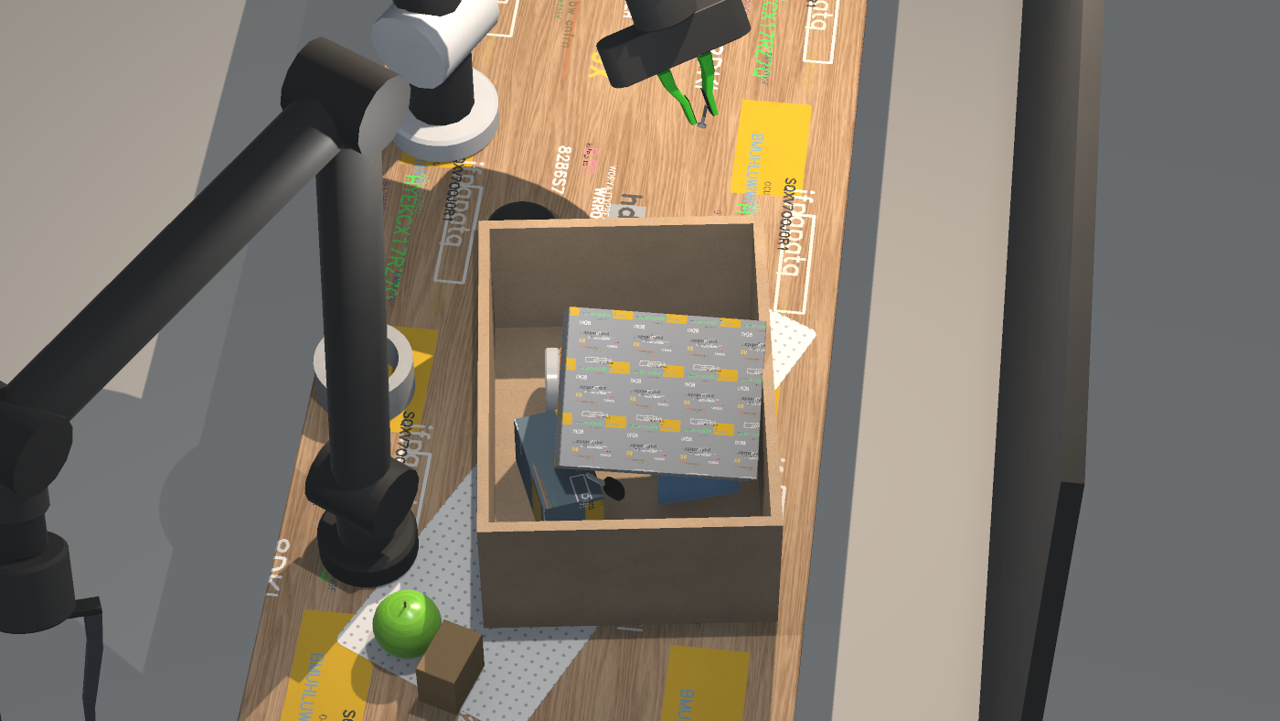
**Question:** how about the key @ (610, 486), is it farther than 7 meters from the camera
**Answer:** no

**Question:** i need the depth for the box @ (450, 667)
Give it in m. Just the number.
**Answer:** 3.26

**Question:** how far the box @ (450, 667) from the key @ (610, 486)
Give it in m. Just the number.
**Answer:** 0.27

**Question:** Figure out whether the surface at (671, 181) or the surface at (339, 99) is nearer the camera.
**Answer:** surface at (339, 99)

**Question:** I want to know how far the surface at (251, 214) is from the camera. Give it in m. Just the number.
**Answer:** 2.88

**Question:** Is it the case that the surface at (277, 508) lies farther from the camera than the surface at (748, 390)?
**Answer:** yes

